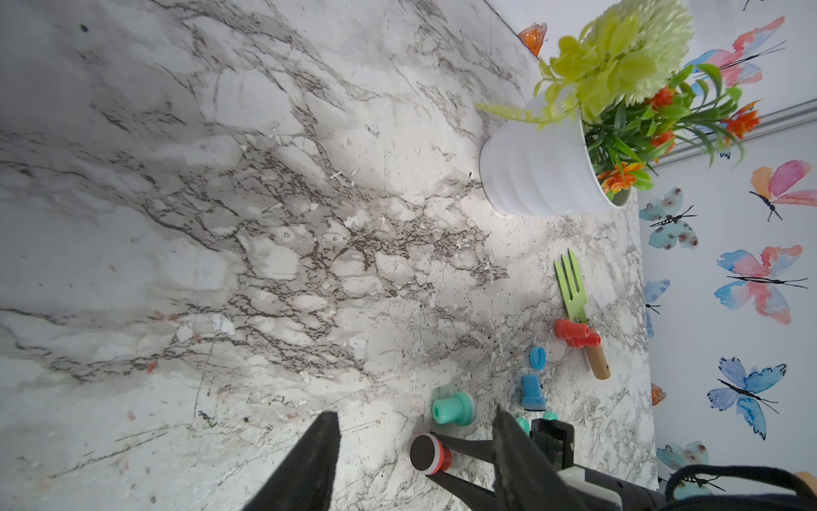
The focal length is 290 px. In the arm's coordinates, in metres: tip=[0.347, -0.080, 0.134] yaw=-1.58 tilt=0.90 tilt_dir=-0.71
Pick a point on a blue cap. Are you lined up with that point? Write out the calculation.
Blue cap: at (538, 355)
Where the gripper would land if lowered straight down: (297, 369)
Gap right in the image ~ 0.297 m
Gap up in the image ~ -0.016 m, ignoring height (the point only appears above the landing spot because of the viewpoint)
Image right, in the arm's axes = (cos(yaw), sin(yaw)) = (cos(-1.58), sin(-1.58)) = (-0.009, -1.000)
Image up, in the arm's axes = (-sin(yaw), cos(yaw)) = (1.000, -0.009)
Move = gap right * image right + gap up * image up = 0.297 * (-0.009, -1.000) + (-0.016) * (1.000, -0.009) = (-0.019, -0.297) m
Target = tip + move = (0.347, -0.080) + (-0.019, -0.297) = (0.328, -0.377) m
Distance to move = sqrt((-0.019)**2 + (-0.297)**2) = 0.298 m
Lined up (within 0.02 m)? 0.298 >= 0.02, so no
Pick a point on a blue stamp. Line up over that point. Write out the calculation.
Blue stamp: at (530, 391)
Where the gripper would land if lowered straight down: (297, 369)
Gap right in the image ~ 0.259 m
Gap up in the image ~ -0.050 m
Image right, in the arm's axes = (cos(yaw), sin(yaw)) = (cos(-1.58), sin(-1.58)) = (-0.009, -1.000)
Image up, in the arm's axes = (-sin(yaw), cos(yaw)) = (1.000, -0.009)
Move = gap right * image right + gap up * image up = 0.259 * (-0.009, -1.000) + (-0.050) * (1.000, -0.009) = (-0.052, -0.259) m
Target = tip + move = (0.347, -0.080) + (-0.052, -0.259) = (0.295, -0.339) m
Distance to move = sqrt((-0.052)**2 + (-0.259)**2) = 0.264 m
Lined up before moving (within 0.02 m)? 0.264 >= 0.02, so no
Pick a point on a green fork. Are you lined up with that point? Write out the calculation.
Green fork: at (570, 287)
Where the gripper would land if lowered straight down: (297, 369)
Gap right in the image ~ 0.392 m
Gap up in the image ~ 0.069 m
Image right, in the arm's axes = (cos(yaw), sin(yaw)) = (cos(-1.58), sin(-1.58)) = (-0.009, -1.000)
Image up, in the arm's axes = (-sin(yaw), cos(yaw)) = (1.000, -0.009)
Move = gap right * image right + gap up * image up = 0.392 * (-0.009, -1.000) + 0.069 * (1.000, -0.009) = (0.065, -0.393) m
Target = tip + move = (0.347, -0.080) + (0.065, -0.393) = (0.412, -0.473) m
Distance to move = sqrt(0.065**2 + (-0.393)**2) = 0.398 m
Lined up (within 0.02 m)? 0.398 >= 0.02, so no
